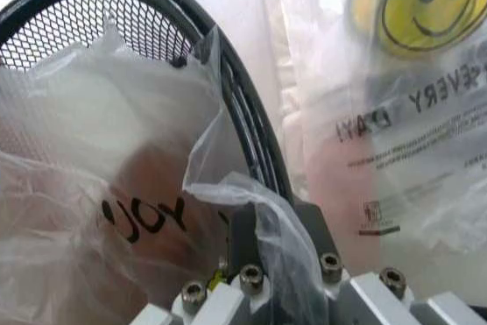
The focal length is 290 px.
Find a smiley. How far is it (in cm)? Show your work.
Location: (425, 17)
Edges: (379, 20), (483, 20)
Apparent size = 483 - 379 = 104 px
True size ≈ 8.5 cm
Distance from the camera = focal length × true size / apparent size = 290 × 8.5 / 104 = 23.7 cm
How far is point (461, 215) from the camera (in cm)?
26.7
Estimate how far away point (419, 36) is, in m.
0.24
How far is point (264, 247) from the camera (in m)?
0.10
